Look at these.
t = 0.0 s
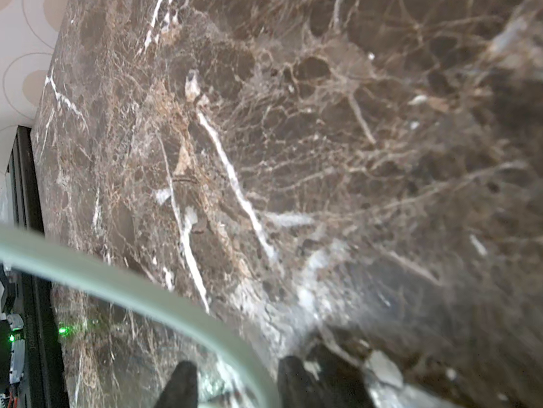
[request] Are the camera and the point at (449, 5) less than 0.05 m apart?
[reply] No.
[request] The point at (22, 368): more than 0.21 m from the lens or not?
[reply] Yes.
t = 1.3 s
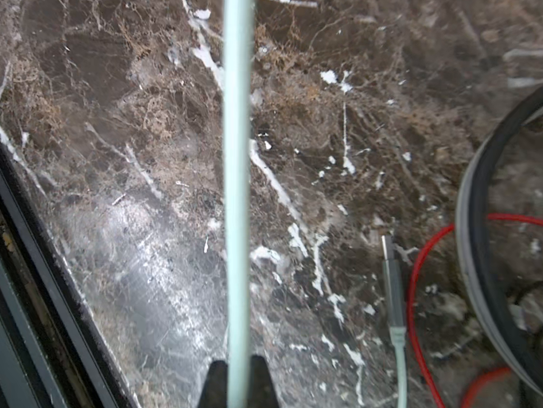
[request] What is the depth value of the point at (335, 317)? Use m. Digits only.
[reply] 0.201
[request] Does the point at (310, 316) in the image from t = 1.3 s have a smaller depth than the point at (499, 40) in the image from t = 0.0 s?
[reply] No.
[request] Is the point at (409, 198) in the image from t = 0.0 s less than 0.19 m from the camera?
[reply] Yes.
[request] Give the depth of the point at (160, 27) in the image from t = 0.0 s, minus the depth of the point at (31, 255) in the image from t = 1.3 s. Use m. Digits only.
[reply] -0.035
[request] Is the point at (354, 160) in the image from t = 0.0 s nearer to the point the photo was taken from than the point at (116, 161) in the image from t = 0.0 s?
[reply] Yes.
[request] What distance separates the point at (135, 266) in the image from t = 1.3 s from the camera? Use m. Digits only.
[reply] 0.215
